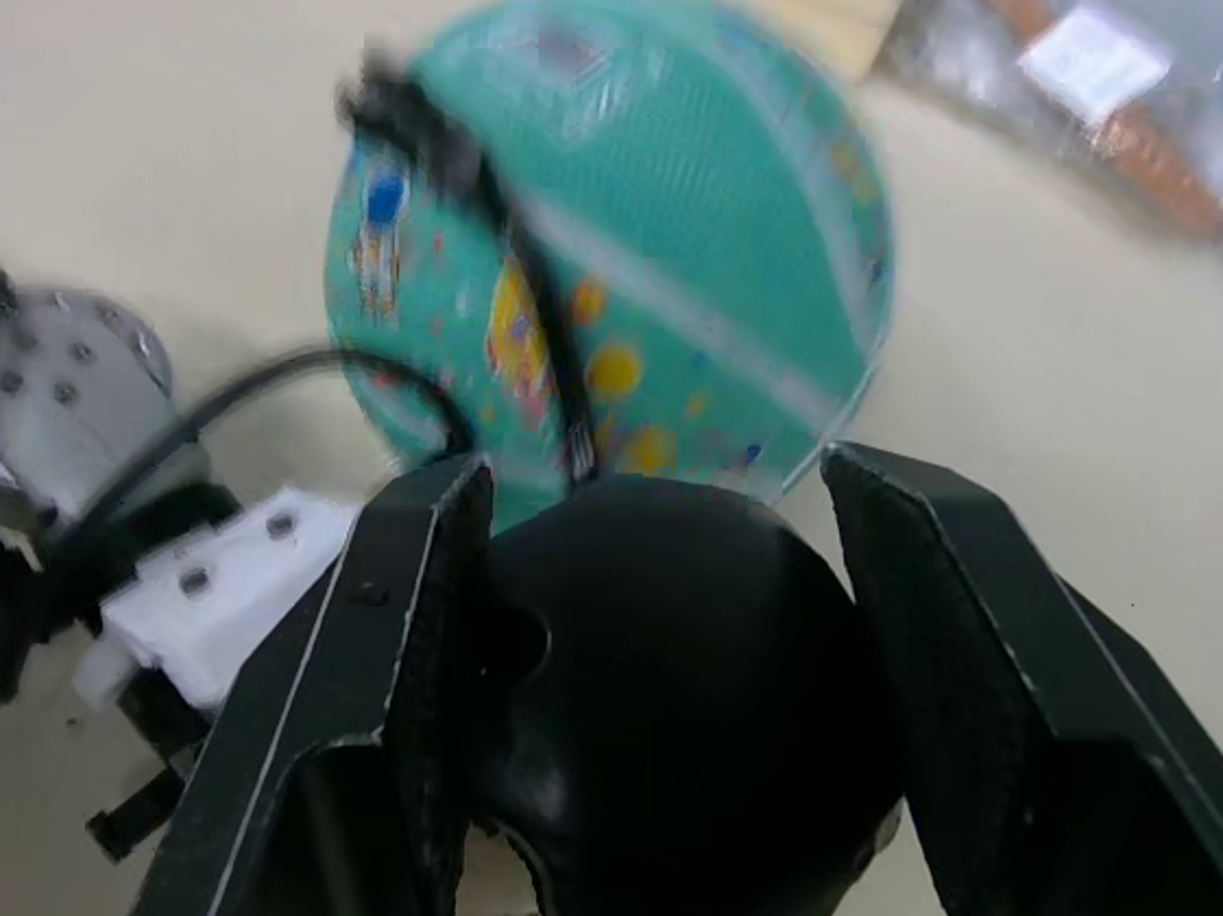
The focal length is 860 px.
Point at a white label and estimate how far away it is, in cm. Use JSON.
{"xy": [1088, 62], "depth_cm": 47.2}
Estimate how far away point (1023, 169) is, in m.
0.492
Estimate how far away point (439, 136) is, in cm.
17.9
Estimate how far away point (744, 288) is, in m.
0.207
